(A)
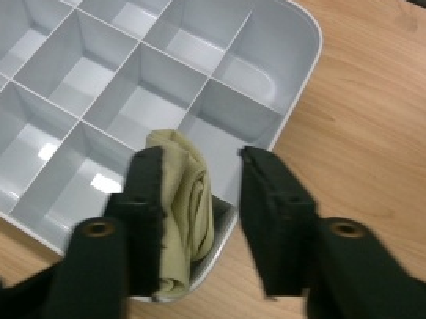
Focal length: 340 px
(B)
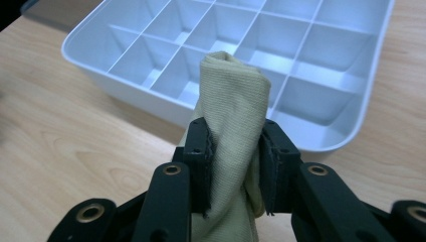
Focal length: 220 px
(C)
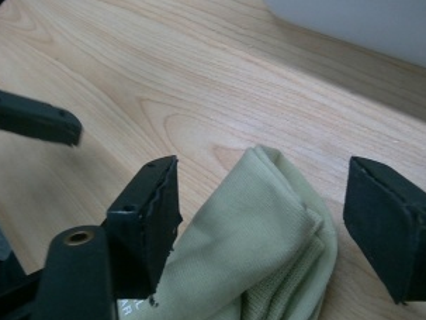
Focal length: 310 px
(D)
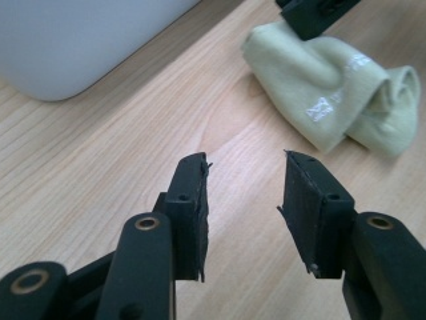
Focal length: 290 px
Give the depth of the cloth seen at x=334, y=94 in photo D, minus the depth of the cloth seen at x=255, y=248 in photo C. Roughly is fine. 69 mm.
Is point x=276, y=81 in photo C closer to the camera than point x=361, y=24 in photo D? Yes.
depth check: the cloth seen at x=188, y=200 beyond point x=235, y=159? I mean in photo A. No.
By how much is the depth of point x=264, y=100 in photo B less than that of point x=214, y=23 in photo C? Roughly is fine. 124 mm.
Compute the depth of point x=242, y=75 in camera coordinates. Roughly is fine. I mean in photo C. 180 mm.
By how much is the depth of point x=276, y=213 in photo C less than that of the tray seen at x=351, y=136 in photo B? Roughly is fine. 46 mm.
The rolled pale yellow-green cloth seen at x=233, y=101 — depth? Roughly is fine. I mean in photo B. 85 mm.
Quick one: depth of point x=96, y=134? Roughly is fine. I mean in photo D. 178 mm.
